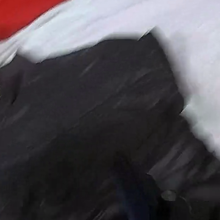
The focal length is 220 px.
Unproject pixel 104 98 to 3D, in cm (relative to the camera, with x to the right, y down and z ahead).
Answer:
(-0.6, -1.3, 24.2)

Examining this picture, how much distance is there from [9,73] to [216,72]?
0.351 meters

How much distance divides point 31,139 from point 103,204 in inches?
4.90

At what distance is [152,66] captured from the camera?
0.240 m

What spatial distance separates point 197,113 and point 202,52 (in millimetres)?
93

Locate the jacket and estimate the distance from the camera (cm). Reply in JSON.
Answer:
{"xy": [81, 99], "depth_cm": 25.5}

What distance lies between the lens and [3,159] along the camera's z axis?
248 mm

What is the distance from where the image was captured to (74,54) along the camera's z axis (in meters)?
0.331

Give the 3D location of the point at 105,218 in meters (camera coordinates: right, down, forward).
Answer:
(0.001, 0.095, 0.176)

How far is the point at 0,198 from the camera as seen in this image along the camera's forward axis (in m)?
0.214

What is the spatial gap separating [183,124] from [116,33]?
232mm

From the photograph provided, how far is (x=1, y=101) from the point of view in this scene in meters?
0.328

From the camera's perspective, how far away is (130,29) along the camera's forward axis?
355mm

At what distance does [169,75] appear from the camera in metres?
0.226

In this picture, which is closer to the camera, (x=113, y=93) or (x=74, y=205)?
(x=74, y=205)

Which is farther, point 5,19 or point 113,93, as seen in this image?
point 5,19

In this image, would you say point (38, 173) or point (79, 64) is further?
point (79, 64)

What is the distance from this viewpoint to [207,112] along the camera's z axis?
0.738ft
